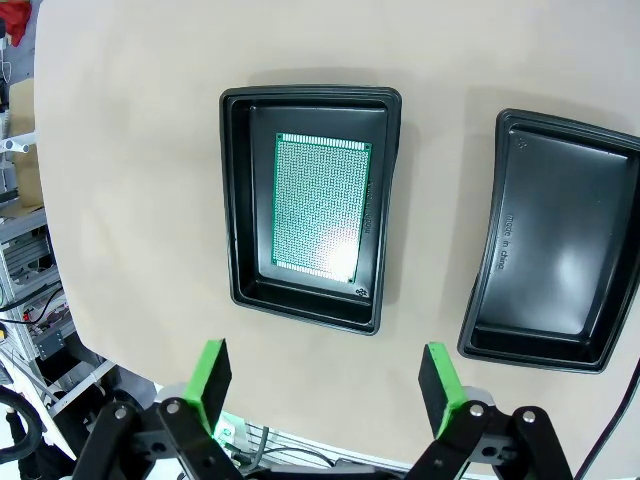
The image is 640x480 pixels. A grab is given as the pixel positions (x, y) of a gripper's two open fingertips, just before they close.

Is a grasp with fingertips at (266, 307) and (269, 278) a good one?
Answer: Yes

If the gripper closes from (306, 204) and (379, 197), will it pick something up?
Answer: No

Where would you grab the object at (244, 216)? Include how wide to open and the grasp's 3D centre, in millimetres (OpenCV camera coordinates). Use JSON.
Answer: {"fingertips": [[217, 199], [273, 203]], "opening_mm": 58, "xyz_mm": [-66, -42, 306]}

